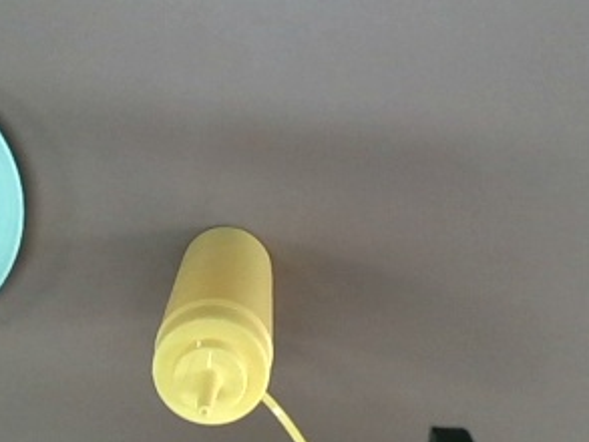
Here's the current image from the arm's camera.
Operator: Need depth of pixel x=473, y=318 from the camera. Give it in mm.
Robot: Somewhere near 582 millimeters.
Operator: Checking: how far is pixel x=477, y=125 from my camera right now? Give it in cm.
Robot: About 54.3 centimeters.
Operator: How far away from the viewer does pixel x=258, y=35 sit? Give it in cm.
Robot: It's 52.2 centimeters away.
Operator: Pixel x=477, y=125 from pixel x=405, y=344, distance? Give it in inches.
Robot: roughly 6.7 inches
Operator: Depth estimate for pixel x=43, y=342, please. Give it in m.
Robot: Approximately 0.580 meters.
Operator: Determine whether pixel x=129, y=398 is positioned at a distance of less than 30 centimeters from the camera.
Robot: no
